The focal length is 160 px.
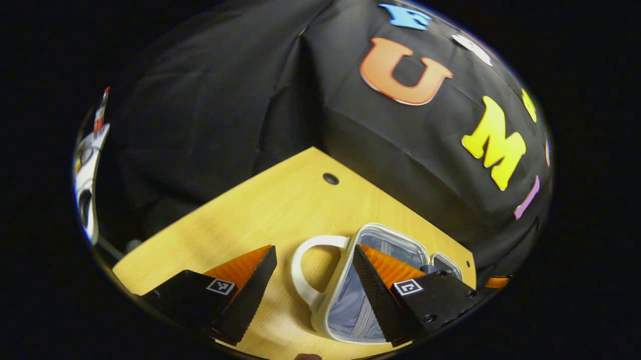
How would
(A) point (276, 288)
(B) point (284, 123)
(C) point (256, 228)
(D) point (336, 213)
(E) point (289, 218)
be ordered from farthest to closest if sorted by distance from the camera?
(B) point (284, 123) → (D) point (336, 213) → (E) point (289, 218) → (C) point (256, 228) → (A) point (276, 288)

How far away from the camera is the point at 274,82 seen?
0.43 m

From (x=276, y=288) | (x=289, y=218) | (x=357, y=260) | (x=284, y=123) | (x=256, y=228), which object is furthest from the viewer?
(x=284, y=123)

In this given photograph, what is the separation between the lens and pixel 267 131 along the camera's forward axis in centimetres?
56.3

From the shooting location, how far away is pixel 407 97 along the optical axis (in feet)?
1.23

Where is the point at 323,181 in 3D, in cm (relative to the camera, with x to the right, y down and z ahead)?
(0.9, -0.1, 42.5)

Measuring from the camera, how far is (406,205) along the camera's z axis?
1.780 ft

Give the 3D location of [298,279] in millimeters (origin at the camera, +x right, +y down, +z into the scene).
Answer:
(-26, 132, 154)

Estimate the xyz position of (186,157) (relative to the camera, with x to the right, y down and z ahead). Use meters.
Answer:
(-0.479, -0.100, 0.412)

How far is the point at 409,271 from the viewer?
81 millimetres

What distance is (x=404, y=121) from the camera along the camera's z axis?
415mm

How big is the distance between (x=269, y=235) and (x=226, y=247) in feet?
0.24

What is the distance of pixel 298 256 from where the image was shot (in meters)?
0.18

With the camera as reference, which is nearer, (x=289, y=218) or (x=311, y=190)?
(x=289, y=218)

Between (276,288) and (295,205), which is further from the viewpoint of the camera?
(295,205)

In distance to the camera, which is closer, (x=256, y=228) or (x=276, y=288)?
(x=276, y=288)

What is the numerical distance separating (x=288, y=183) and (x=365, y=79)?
439mm

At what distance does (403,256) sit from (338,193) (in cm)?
24.0

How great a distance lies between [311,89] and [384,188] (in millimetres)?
482

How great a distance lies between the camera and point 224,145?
487 millimetres

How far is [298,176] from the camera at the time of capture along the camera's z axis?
1.292ft

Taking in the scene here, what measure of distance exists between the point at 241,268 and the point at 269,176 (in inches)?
10.87

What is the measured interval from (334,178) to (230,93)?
1.549ft
